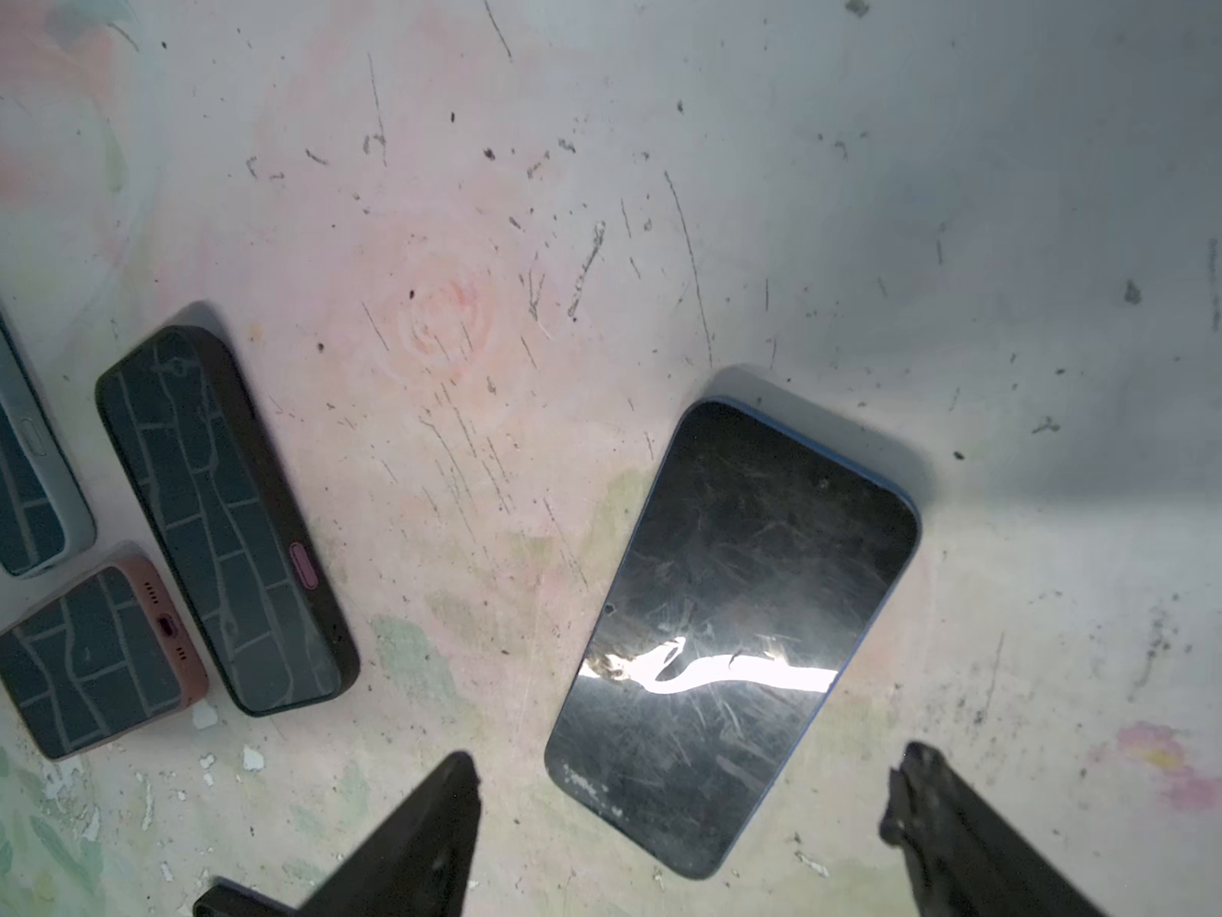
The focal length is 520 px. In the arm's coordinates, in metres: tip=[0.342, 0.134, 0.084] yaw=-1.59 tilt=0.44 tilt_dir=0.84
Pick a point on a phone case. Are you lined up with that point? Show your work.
Phone case: pixel (99, 663)
Where the gripper would land: (746, 618)
Error right in the picture ~ -0.326 m
Error up in the picture ~ -0.066 m
Picture right, in the arm's axes = (cos(yaw), sin(yaw)) = (cos(-1.59), sin(-1.59)) = (-0.019, -1.000)
Picture up, in the arm's axes = (-sin(yaw), cos(yaw)) = (1.000, -0.019)
Move = error right * picture right + error up * picture up = -0.326 * (-0.019, -1.000) + (-0.066) * (1.000, -0.019) = (-0.060, 0.327) m
Goal = tip + move = (0.342, 0.134) + (-0.060, 0.327) = (0.282, 0.461) m
Length of the move = sqrt((-0.060)**2 + 0.327**2) = 0.332 m
Lined up (within 0.02 m)? 0.332 >= 0.02, so no
